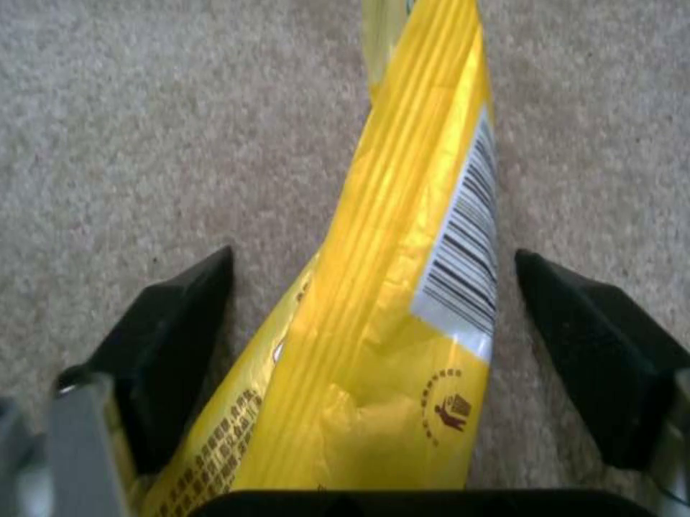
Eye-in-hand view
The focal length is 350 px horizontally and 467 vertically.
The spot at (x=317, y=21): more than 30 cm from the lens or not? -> no
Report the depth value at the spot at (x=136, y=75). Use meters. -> 0.139 m
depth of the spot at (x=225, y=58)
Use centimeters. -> 14.1 cm
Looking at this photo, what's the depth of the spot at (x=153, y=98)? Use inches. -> 5.4 in
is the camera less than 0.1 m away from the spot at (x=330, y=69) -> no
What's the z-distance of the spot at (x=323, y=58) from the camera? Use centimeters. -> 14.0 cm
